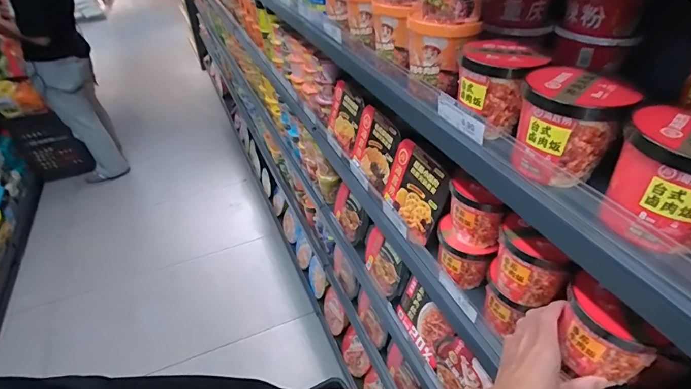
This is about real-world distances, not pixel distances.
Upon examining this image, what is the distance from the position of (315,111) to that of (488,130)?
84.1 cm

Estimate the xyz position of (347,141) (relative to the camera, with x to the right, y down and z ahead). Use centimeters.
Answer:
(0.6, -14.0, 105.5)

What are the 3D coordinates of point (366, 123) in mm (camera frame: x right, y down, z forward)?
(50, -173, 979)

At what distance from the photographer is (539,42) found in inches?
27.79

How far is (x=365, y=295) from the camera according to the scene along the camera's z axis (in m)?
1.374

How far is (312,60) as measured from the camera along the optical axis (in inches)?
47.55

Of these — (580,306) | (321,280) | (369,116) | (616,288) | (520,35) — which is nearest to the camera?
(580,306)

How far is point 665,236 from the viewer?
35.3 centimetres

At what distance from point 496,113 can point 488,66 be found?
2.36 inches

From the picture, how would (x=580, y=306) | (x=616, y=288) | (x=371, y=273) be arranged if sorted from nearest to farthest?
(x=580, y=306), (x=616, y=288), (x=371, y=273)

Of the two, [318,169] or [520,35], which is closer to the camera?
[520,35]

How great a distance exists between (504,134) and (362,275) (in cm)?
89.5

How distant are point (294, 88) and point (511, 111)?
3.365 ft

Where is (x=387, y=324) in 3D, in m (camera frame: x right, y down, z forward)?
(0.128, 0.398, 1.213)

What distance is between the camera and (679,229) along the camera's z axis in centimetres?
34.5

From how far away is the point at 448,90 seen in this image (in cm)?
63.8

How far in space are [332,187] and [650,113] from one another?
106.1 cm

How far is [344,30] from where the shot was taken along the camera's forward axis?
883mm

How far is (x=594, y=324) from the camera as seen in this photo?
445mm

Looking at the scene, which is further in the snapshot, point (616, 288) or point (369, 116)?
point (369, 116)

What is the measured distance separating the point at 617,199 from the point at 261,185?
236.6 centimetres

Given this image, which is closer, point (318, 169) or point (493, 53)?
point (493, 53)

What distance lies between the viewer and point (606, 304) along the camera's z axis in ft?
1.443
